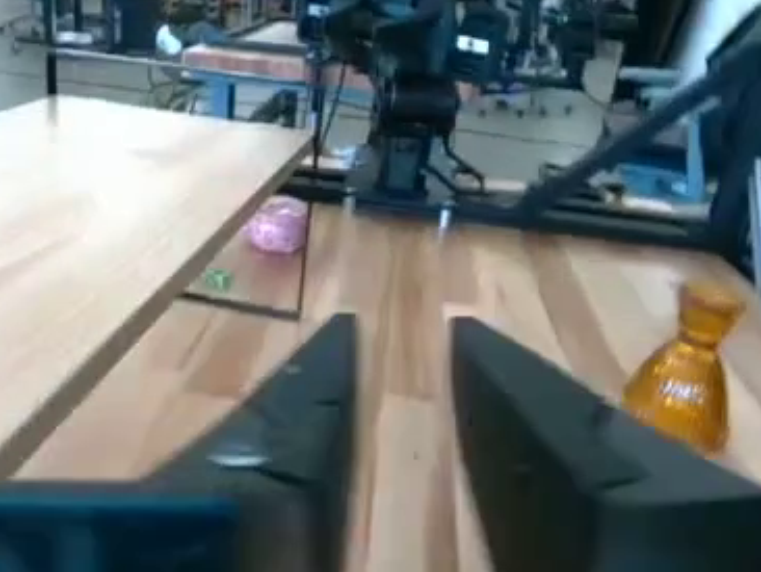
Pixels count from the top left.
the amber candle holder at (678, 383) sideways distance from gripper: 21.1 cm right.
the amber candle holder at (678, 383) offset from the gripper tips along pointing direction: 28.9 cm.
